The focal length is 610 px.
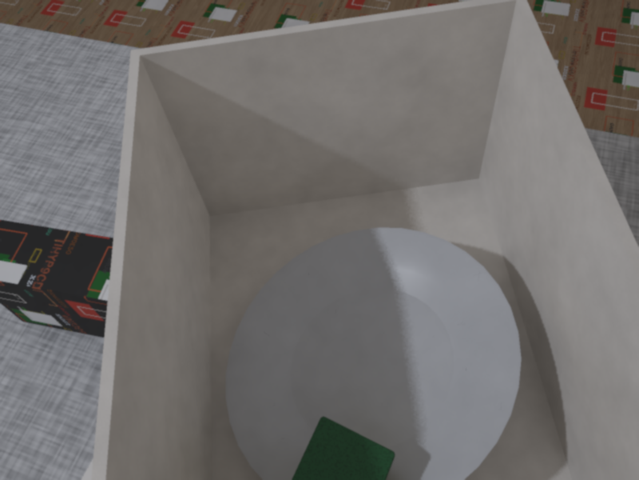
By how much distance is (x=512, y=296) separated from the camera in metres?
0.564

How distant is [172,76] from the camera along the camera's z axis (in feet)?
1.579

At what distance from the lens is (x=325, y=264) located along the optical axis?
567 millimetres

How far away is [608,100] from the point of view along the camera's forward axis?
1.508m

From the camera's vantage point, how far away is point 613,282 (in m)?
0.359

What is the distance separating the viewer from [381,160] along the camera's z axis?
596 millimetres

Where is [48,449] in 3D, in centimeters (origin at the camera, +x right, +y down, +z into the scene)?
(-23.7, 18.2, 53.2)

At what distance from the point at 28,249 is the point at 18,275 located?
26 millimetres

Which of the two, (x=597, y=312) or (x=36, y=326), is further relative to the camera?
(x=36, y=326)

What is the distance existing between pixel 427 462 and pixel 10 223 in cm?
40.9

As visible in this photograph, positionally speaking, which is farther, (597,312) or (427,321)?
(427,321)

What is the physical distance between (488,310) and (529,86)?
0.573 feet

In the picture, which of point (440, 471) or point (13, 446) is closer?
point (440, 471)

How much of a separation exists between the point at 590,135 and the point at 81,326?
0.556 meters

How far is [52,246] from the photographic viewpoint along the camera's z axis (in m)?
0.528

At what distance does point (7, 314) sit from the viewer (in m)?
0.607

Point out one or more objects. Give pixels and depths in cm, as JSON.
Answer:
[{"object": "plate", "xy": [376, 355], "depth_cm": 51.4}]

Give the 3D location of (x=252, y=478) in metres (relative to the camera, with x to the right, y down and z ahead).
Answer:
(-0.055, 0.195, 0.500)
